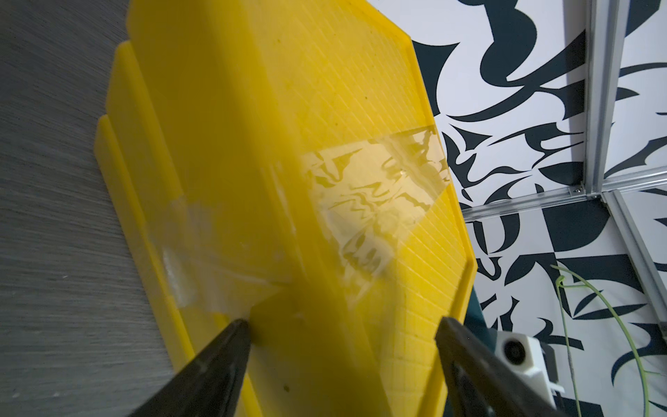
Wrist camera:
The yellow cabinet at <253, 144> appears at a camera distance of 0.069 meters.
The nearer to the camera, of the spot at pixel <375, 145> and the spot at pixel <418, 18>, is the spot at pixel <375, 145>.
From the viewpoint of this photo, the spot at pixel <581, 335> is 0.574 meters away.
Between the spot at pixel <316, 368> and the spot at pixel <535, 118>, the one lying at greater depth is the spot at pixel <535, 118>.
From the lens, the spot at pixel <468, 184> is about 0.705 meters away.
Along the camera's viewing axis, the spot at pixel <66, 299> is 0.173 meters out.
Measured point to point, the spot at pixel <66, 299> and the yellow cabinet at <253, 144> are 0.223 meters apart.
